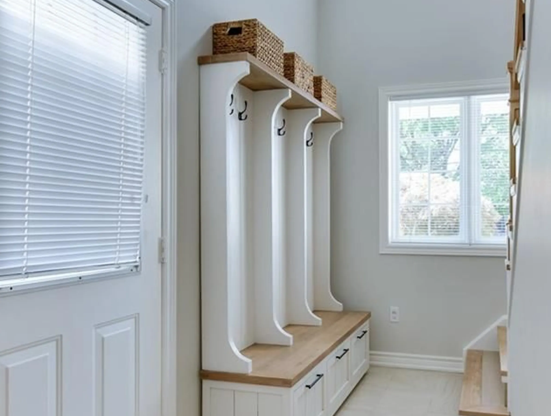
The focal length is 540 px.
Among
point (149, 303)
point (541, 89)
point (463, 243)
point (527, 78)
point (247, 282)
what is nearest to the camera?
point (541, 89)

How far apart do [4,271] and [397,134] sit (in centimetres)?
335

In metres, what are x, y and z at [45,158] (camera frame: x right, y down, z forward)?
(-0.70, -0.15, 1.68)

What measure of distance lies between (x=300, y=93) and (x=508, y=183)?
1.84 meters

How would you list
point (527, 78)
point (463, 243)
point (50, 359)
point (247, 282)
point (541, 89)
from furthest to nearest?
point (463, 243) > point (247, 282) > point (50, 359) > point (527, 78) > point (541, 89)

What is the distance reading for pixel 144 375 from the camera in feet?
7.03

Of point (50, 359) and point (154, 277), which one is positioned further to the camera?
point (154, 277)

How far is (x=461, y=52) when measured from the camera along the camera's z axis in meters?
4.04

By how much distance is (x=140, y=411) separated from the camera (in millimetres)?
2118

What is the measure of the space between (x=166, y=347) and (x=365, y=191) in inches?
97.7

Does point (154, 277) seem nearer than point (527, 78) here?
No

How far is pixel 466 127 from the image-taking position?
13.4 feet

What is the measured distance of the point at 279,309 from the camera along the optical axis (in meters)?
3.50

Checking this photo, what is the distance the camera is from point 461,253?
4.03 m

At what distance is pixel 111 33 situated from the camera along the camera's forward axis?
1.99 m

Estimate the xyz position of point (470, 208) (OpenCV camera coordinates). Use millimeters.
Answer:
(1490, 7, 4067)

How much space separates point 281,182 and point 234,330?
114cm

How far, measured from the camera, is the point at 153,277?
2.21 meters

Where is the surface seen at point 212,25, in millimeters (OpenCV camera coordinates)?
(-306, -897, 2680)

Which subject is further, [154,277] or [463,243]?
[463,243]

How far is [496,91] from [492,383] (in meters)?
2.07

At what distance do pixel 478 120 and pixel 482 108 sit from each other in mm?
101

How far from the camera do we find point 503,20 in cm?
392
